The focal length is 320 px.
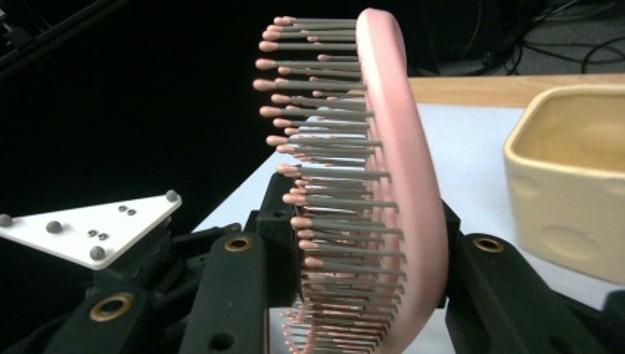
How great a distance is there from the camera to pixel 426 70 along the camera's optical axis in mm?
1461

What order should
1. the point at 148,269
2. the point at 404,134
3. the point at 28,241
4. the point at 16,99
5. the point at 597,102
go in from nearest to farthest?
the point at 404,134, the point at 28,241, the point at 148,269, the point at 597,102, the point at 16,99

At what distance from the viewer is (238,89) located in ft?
3.90

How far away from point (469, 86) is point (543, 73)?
1127mm

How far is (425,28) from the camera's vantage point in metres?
1.35

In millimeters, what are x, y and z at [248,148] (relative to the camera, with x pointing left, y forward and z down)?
(251, 1265, -112)

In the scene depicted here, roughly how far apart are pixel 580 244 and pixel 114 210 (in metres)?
0.29

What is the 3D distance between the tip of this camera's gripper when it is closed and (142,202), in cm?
13.6

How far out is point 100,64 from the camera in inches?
34.91

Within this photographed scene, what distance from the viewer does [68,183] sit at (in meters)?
0.89

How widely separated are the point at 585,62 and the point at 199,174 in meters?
1.53

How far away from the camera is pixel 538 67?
1345mm

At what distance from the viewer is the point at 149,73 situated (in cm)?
97.1

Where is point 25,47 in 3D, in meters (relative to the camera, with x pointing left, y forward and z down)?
(0.706, 0.786, -0.317)

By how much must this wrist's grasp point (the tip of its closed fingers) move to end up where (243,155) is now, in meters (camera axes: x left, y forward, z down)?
(0.275, 1.146, -0.089)

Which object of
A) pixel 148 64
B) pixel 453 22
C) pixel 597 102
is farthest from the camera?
pixel 453 22

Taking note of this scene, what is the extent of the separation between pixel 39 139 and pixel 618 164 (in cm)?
111.3

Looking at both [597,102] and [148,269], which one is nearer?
[148,269]

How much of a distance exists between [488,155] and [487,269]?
32.9 cm

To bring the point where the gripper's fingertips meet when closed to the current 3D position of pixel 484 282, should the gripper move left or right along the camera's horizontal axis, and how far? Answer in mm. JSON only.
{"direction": "right", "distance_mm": 25}

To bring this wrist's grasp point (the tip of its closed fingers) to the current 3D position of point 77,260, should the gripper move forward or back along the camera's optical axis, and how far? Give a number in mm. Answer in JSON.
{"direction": "forward", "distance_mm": 43}

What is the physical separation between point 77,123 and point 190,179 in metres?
0.37

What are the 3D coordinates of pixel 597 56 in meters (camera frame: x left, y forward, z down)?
(-1.103, 1.230, -0.462)

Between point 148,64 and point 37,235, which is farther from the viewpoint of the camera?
point 148,64

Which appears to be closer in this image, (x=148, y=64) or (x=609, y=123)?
(x=609, y=123)

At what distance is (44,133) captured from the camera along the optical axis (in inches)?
32.89

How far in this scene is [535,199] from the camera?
8.09 inches
